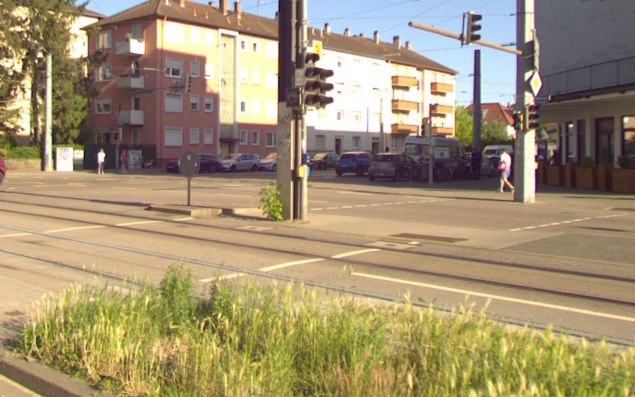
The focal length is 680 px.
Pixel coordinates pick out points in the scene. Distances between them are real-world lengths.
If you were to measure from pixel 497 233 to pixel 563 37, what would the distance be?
1086 inches

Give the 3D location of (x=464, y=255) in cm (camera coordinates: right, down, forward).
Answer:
(205, 76, 1028)

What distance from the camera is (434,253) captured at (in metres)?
10.6

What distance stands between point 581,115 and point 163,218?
26.3 metres

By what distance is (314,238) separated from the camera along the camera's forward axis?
39.3ft

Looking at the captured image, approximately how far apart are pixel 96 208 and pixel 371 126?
6268 cm

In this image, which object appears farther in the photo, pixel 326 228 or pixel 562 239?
pixel 326 228

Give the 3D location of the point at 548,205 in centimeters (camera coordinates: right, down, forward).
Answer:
(715, 15, 2297)

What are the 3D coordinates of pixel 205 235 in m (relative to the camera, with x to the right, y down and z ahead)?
(-2.00, 0.64, 12.00)

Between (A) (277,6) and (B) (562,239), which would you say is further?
(A) (277,6)

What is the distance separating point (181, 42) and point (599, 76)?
31362mm

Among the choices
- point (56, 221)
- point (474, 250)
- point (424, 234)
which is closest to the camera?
point (474, 250)

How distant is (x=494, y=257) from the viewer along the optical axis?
10.2 metres

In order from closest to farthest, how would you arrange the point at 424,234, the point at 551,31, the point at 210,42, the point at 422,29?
the point at 424,234 → the point at 422,29 → the point at 551,31 → the point at 210,42

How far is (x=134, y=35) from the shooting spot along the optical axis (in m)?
53.5

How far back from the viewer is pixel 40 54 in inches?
1929

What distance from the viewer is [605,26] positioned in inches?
1446

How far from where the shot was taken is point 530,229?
14.9 metres

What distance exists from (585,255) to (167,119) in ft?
152

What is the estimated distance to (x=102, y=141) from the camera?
54.6 meters

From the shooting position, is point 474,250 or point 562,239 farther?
point 562,239

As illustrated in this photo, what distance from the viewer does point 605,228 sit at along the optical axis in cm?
1548

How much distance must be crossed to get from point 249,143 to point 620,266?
2107 inches
